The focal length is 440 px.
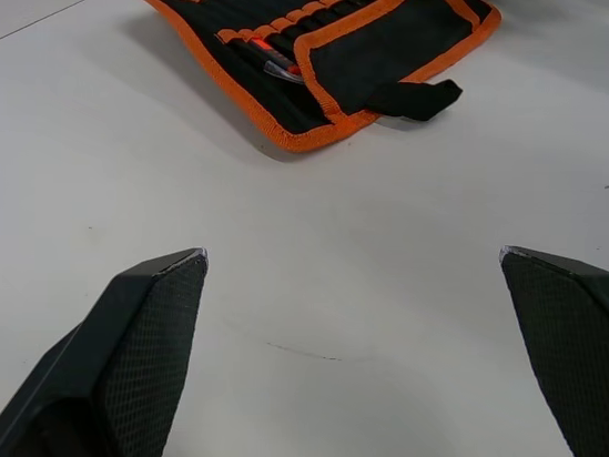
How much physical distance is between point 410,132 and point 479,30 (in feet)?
0.36

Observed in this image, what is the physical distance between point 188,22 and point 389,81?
0.12 meters

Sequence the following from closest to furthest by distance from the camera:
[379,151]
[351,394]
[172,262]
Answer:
1. [172,262]
2. [351,394]
3. [379,151]

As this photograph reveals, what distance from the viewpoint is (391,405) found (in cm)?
14.8

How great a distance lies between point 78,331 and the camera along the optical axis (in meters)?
0.07

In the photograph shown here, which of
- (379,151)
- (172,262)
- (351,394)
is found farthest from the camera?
(379,151)

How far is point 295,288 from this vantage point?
17.8 centimetres

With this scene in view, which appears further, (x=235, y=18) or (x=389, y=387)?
(x=235, y=18)

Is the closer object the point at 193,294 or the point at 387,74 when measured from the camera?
the point at 193,294

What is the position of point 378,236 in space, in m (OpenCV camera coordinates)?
(0.033, 0.004, 0.195)

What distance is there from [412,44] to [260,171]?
0.433 feet

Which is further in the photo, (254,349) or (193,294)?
(254,349)

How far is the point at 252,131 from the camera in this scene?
23.7 cm

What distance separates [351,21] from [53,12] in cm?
21.7

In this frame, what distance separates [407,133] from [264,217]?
3.78 inches

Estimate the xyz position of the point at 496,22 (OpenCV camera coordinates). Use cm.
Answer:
(13.2, -14.1, 29.1)

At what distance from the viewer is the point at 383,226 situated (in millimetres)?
198

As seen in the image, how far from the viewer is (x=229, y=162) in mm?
224

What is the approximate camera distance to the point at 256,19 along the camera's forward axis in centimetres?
27.9

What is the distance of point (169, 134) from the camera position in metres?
0.24

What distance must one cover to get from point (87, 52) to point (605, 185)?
1.032 feet

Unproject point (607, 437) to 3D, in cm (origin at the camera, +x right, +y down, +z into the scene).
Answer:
(4.6, 3.2, 6.5)

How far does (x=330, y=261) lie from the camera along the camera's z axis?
0.611ft
